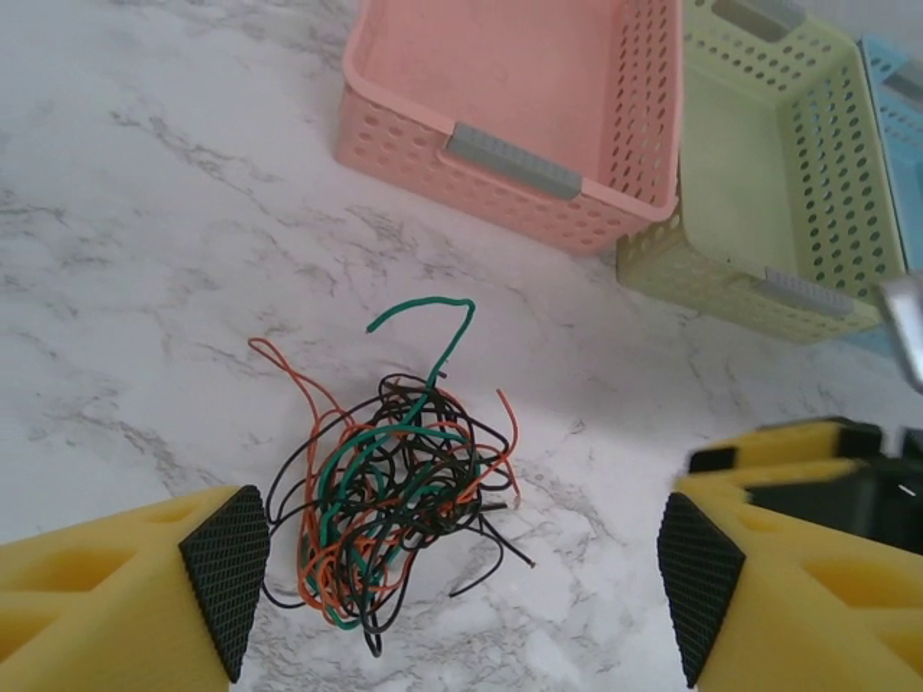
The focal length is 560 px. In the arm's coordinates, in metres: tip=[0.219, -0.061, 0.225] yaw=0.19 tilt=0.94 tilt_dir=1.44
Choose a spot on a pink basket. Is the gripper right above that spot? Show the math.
Pink basket: at (527, 114)
Going straight down, the gripper lands at: (304, 542)
Offset right in the image ≈ 0.134 m
Offset up in the image ≈ 0.314 m
Image right, in the arm's axes = (cos(yaw), sin(yaw)) = (cos(0.19), sin(0.19)) = (0.982, 0.189)
Image up, in the arm's axes = (-sin(yaw), cos(yaw)) = (-0.189, 0.982)
Move = offset right * image right + offset up * image up = 0.134 * (0.982, 0.189) + 0.314 * (-0.189, 0.982) = (0.072, 0.334) m
New position = tip + move = (0.219, -0.061) + (0.072, 0.334) = (0.291, 0.273) m
Length of the move = sqrt(0.072^2 + 0.334^2) = 0.342 m
Lined up (within 0.02 m)? 0.342 >= 0.02, so no
